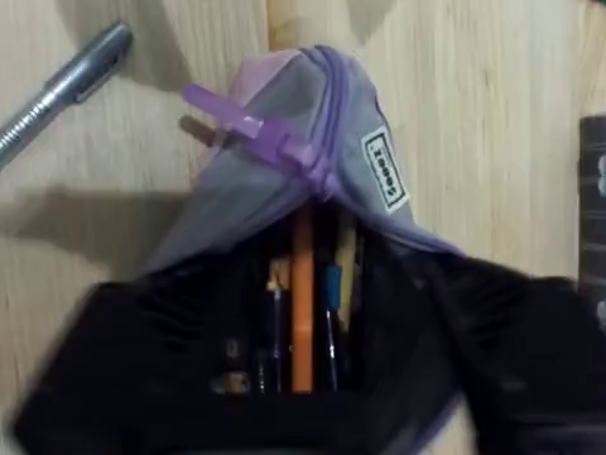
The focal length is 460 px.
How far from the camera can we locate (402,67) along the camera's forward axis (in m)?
0.278

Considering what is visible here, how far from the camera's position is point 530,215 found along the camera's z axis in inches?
12.57

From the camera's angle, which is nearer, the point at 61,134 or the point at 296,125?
the point at 296,125

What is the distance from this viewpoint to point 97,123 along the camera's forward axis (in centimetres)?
23.0

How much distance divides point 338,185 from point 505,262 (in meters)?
0.174

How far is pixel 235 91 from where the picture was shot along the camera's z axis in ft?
0.780

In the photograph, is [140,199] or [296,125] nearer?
[296,125]

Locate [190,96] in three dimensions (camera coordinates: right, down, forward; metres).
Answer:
(-0.054, -0.063, 0.224)

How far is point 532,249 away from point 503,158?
7.0 centimetres

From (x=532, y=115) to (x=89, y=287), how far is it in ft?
0.975

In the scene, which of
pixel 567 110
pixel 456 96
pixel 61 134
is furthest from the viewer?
pixel 567 110

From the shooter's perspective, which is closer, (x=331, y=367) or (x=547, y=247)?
(x=331, y=367)

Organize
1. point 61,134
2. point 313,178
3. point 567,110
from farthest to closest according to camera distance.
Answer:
point 567,110 > point 61,134 > point 313,178

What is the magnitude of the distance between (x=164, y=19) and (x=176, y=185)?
0.083 meters

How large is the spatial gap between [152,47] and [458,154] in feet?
0.631

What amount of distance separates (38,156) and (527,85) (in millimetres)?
299

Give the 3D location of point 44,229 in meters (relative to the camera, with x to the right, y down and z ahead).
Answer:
(-0.123, 0.001, 0.227)

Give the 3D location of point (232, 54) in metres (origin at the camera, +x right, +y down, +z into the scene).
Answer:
(-0.037, -0.092, 0.247)

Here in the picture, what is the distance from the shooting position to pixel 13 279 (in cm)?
22.5

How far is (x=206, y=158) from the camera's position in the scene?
0.247m

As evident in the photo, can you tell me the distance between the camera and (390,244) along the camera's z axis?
0.208m

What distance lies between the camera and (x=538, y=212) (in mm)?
321

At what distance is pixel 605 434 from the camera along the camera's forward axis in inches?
3.73
